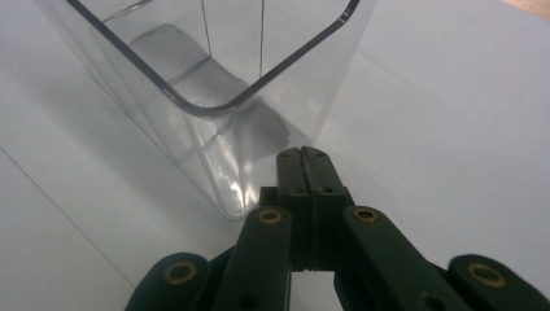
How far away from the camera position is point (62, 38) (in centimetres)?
17.0

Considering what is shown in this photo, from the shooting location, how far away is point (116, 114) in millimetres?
150

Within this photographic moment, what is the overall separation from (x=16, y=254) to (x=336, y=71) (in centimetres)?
18.1

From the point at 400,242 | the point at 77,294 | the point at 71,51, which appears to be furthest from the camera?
the point at 71,51

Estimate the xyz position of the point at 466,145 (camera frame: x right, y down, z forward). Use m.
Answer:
(0.107, -0.005, 0.156)

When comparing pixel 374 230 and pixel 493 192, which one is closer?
pixel 374 230

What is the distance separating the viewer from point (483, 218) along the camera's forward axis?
0.14 metres

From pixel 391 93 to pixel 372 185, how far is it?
6.2cm

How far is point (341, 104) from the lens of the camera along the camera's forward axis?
0.16 meters

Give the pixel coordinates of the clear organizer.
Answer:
[214,83]

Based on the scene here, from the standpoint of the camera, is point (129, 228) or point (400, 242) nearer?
point (400, 242)

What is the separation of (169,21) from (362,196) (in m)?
0.16

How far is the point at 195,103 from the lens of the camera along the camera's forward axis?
156mm

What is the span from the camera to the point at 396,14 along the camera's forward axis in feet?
0.66

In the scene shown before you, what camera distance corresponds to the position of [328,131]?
0.15 m

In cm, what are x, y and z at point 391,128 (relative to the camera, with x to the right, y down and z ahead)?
(6.5, -1.5, 15.7)

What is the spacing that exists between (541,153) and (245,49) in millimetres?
181

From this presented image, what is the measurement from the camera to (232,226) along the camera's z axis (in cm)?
12.3
